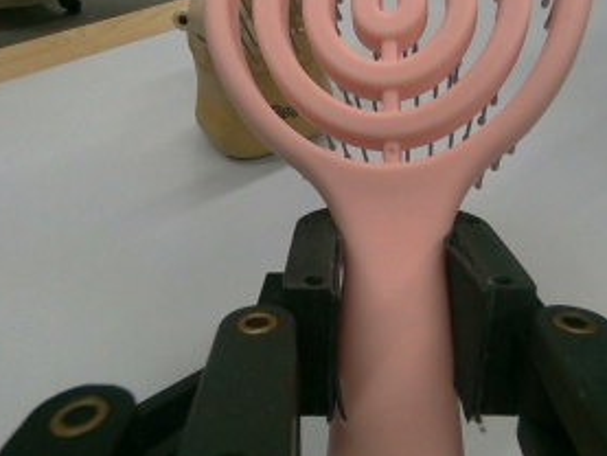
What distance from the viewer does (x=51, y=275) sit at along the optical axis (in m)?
0.251

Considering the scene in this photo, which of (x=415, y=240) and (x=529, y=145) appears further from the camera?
(x=529, y=145)

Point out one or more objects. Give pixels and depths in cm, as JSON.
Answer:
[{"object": "handle", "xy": [395, 288], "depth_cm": 7.7}]

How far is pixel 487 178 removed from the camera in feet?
0.900

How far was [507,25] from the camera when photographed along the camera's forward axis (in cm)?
7.3

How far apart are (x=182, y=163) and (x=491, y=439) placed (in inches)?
8.87

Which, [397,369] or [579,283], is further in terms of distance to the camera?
[579,283]

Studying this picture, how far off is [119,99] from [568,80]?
0.325 metres

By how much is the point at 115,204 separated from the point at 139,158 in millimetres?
38

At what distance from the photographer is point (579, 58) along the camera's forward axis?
0.350m

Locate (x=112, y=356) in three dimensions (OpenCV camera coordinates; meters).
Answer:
(-0.085, 0.057, 0.220)

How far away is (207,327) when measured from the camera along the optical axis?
0.741ft

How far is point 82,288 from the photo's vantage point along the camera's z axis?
0.802 ft

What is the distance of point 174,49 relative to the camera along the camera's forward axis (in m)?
0.384

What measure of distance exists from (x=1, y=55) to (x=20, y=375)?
33.1cm

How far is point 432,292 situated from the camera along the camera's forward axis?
0.076 metres

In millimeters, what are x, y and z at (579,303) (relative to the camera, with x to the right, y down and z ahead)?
(133, 37, 219)

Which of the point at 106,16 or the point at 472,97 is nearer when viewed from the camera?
the point at 472,97
